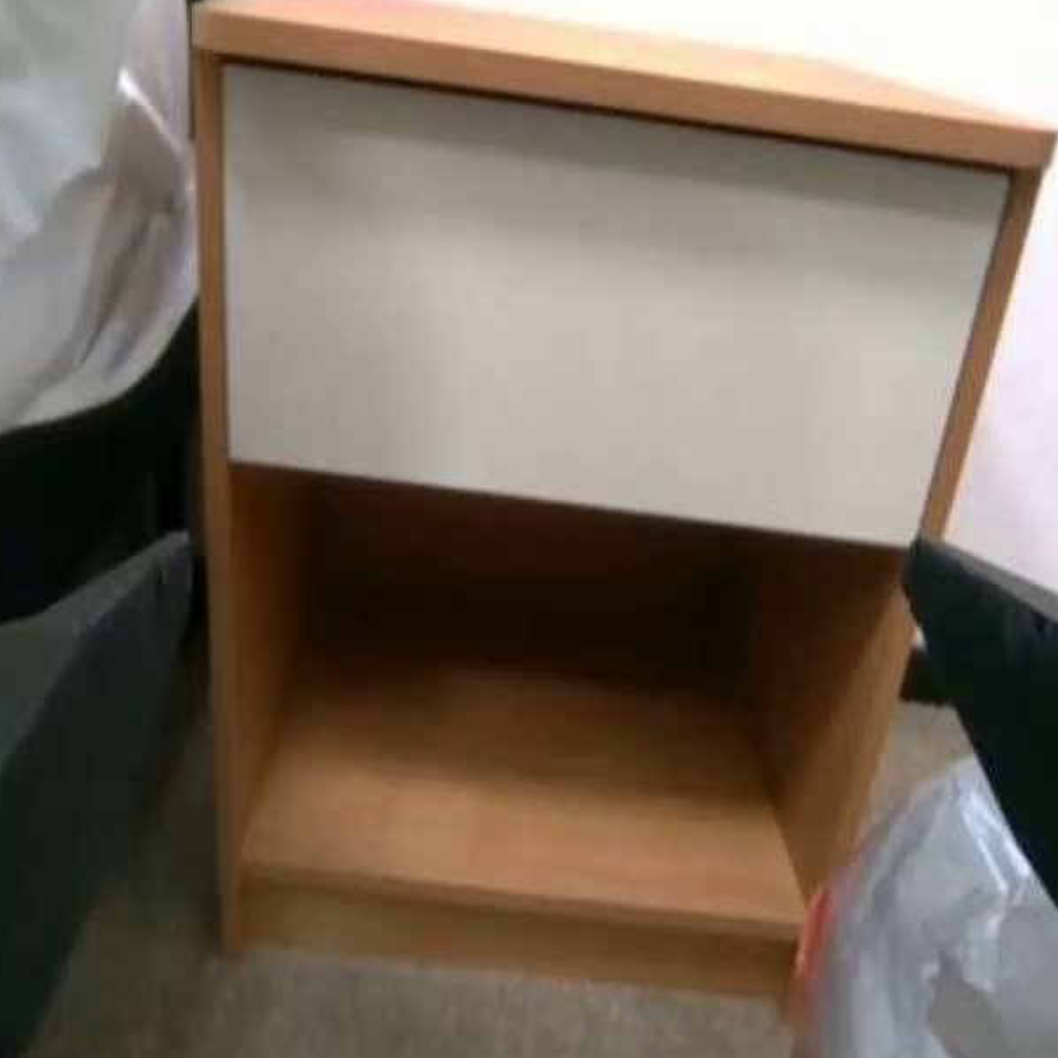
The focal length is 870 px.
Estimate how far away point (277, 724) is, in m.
0.623
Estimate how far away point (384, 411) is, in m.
0.433
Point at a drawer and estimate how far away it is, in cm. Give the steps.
Location: (493, 293)
Edges: (227, 261), (962, 355)
Span in the image = sqrt((962 - 227)^2 + (355 - 261)^2) = 741 px
Physical span: about 35.5 cm
Distance = focal length * physical span / span in the image = 870 * 35.5 / 741 = 41.7 cm
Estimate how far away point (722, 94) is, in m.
0.362
